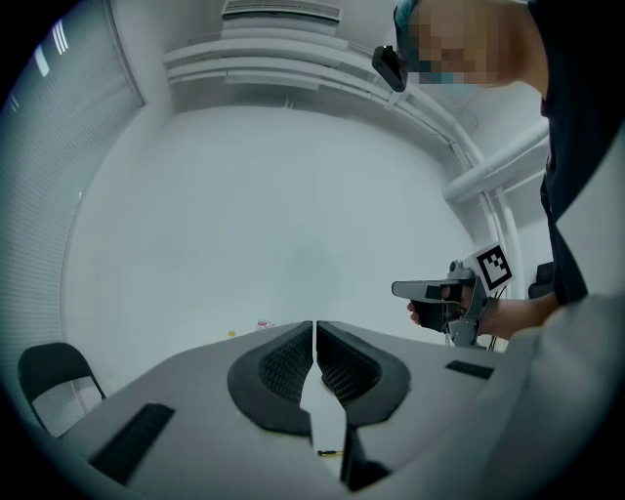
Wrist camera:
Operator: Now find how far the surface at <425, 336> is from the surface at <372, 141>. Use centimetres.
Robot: Just about 167.3 cm.
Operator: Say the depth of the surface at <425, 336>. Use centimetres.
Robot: Close to 76.9 cm.
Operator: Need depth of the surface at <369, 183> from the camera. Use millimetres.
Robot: I'd estimate 973 mm.
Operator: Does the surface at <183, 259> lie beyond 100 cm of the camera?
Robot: No.
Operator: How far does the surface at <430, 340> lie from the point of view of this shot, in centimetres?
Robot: I'd estimate 76.9 cm.
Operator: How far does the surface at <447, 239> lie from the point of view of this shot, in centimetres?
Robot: The camera is 107.8 cm from the surface at <447, 239>.
